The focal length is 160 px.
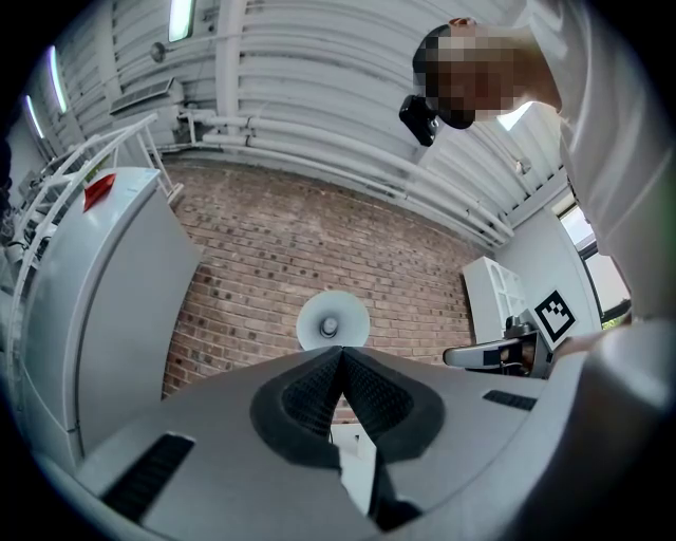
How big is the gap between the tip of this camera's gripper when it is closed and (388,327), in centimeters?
95.4

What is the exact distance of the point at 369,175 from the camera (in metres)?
1.311

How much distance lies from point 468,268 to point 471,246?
2.614 ft

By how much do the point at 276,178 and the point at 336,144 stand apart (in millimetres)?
595

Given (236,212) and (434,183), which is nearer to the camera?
(236,212)

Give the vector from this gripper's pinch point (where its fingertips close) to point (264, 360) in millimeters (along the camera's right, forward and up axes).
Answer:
(-378, 580, -404)

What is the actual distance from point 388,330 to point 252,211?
1.231m

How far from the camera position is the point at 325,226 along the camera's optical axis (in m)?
1.160

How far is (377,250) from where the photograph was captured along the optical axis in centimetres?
120.5

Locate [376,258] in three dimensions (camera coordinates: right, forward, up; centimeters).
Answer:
(28.2, 116.9, 8.2)

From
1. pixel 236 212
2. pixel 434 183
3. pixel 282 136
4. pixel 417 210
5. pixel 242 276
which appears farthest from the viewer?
pixel 417 210

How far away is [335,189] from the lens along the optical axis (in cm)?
139.4

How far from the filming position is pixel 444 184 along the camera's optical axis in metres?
1.247

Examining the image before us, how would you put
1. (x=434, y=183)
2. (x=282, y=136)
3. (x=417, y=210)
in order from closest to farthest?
(x=282, y=136)
(x=434, y=183)
(x=417, y=210)

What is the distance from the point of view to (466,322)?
1.175 metres

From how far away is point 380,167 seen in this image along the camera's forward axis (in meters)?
1.290

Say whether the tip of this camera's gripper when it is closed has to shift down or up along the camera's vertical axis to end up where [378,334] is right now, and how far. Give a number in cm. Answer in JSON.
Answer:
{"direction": "down", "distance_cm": 34.5}

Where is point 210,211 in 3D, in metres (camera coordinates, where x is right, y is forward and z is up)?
(-0.921, 0.930, 0.414)

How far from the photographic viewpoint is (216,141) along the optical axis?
0.943 metres

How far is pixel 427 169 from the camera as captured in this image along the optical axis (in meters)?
1.470

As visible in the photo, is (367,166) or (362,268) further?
(367,166)

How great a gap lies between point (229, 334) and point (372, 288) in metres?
0.881

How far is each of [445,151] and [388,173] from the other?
767 mm

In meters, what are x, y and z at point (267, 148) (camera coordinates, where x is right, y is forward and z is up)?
(-0.588, 1.070, 1.003)

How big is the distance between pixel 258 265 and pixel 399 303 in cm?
95.4

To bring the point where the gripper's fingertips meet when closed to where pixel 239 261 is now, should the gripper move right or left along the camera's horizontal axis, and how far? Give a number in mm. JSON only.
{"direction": "left", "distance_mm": 601}

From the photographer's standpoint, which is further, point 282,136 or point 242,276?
point 282,136
